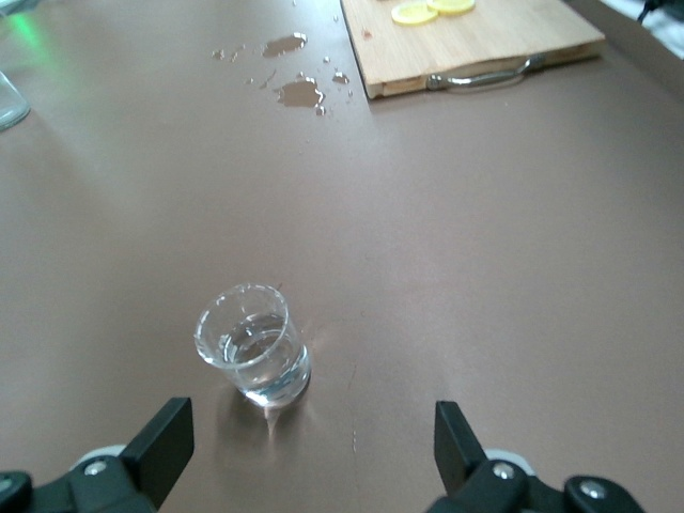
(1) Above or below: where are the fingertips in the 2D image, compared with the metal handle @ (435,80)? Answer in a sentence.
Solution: In the 2D image, the fingertips are below the metal handle @ (435,80).
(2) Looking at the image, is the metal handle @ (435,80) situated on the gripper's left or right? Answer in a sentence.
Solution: To center on the metal handle @ (435,80), the arm must translate right.
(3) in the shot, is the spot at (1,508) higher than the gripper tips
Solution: No.
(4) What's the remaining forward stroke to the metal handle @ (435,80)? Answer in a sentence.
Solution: The gripper's remaining advance to be level with the metal handle @ (435,80) is 273 millimetres.
